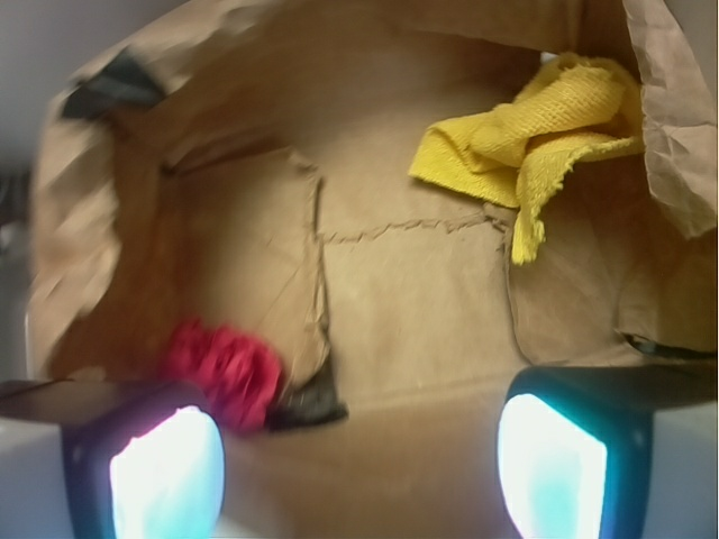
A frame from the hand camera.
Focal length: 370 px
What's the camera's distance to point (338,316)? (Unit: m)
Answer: 0.219
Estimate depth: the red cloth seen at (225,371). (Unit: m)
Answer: 0.177
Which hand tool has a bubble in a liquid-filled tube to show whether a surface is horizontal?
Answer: a spirit level
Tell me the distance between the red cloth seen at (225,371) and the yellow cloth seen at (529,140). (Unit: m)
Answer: 0.186
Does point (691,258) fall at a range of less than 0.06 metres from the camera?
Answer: no
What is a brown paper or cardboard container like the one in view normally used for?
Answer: holding or carrying things
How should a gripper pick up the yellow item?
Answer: Pinch a raised fold of the fabric and lift it gently.
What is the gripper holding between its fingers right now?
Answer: nothing
